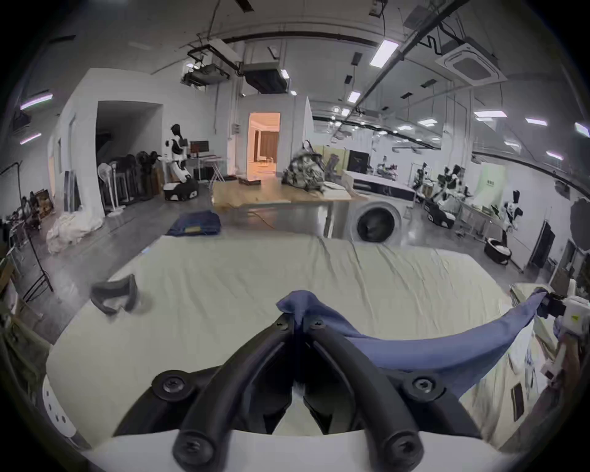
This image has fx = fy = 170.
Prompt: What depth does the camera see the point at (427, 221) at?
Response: 3682 millimeters from the camera.

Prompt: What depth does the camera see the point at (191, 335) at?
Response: 339 millimeters from the camera.

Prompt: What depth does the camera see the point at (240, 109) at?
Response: 5035 millimeters from the camera.

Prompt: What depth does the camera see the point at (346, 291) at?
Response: 564 millimeters from the camera.

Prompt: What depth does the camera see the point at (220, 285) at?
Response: 513 millimeters from the camera.

